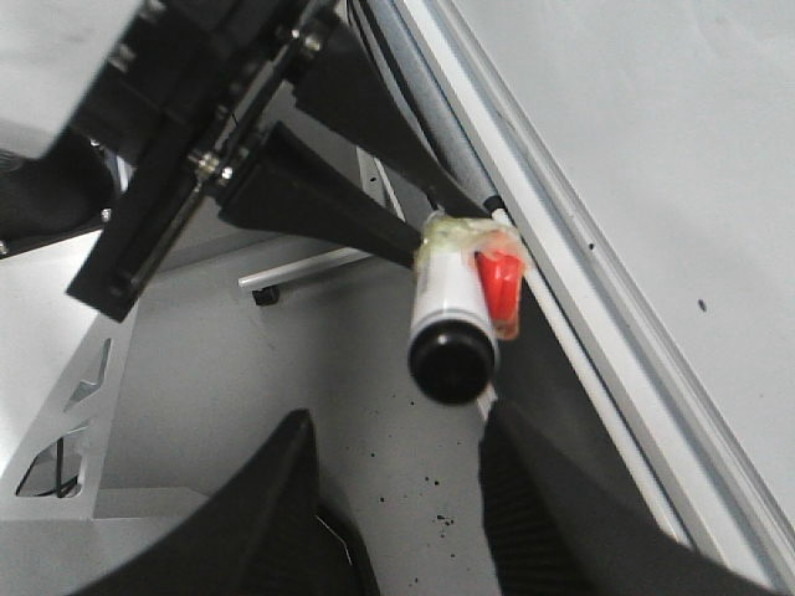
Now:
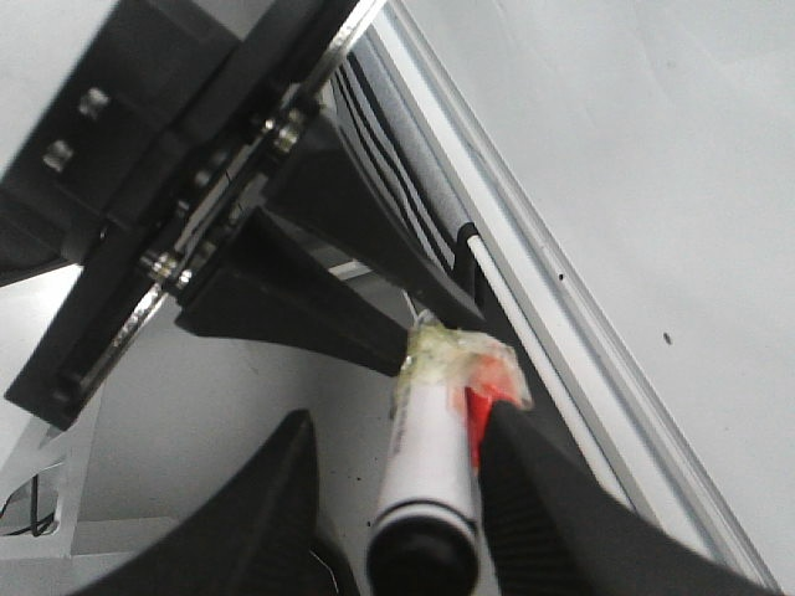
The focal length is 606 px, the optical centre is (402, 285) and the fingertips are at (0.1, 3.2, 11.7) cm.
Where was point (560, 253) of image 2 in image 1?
[592, 223]
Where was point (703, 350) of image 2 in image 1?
[741, 317]
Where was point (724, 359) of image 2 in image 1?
[763, 325]
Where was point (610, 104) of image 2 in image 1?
[651, 63]
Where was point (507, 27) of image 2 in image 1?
out of view
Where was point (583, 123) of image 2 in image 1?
[621, 85]
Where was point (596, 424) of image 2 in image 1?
[621, 393]
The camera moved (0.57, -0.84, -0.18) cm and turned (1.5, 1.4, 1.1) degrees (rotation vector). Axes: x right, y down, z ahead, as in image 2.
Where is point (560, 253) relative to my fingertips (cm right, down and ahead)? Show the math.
In image 1: (592, 223)
Lens distortion: small
Corrected for the turn = (592, 223) rotated by (-1.5, -1.4, -1.1) degrees = (574, 236)
Disparity in y = 236 − 253 = -17 px
Pixels from centre = 236 − 285 = -49 px
Depth = (focal length × move down − pixels from centre × move ahead) ÷ disparity = (606 × (-0.84) − (-49) × (-0.18)) ÷ (-17) = (-509.04 − 8.82) ÷ (-17) = -517.86 ÷ (-17) = 30.5 cm
Right of the camera = (x − centre x) × depth ÷ focal length = (560 − 402) × 30.5 ÷ 606 = 8.0 cm
Down from the camera = (y − centre y) × depth ÷ focal length = (253 − 285) × 30.5 ÷ 606 = -1.6 cm
From the fingertips = (right, down, depth) − fingertips = (8.0, -1.6, 30.5) − (0.1, 3.2, 11.7) = (7.9, -4.8, 18.8) cm
Would closing now pinch that exact spot? no
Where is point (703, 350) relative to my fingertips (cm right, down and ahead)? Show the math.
In image 1: (741, 317)
Lens distortion: small
Corrected for the turn = (741, 317) rotated by (-1.5, -1.4, -1.1) degrees = (723, 326)
Disparity in y = 326 − 350 = -24 px
Pixels from centre = 326 − 285 = 41 px
Depth = (focal length × move down − pixels from centre × move ahead) ÷ disparity = (606 × (-0.84) − 41 × (-0.18)) ÷ (-24) = (-509.04 − (-7.38)) ÷ (-24) = -501.66 ÷ (-24) = 20.9 cm
Right of the camera = (x − centre x) × depth ÷ focal length = (703 − 402) × 20.9 ÷ 606 = 10.4 cm
Down from the camera = (y − centre y) × depth ÷ focal length = (350 − 285) × 20.9 ÷ 606 = 2.2 cm
From the fingertips = (right, down, depth) − fingertips = (10.4, 2.2, 20.9) − (0.1, 3.2, 11.7) = (10.3, -1.0, 9.2) cm
Would closing now pinch that exact spot? no
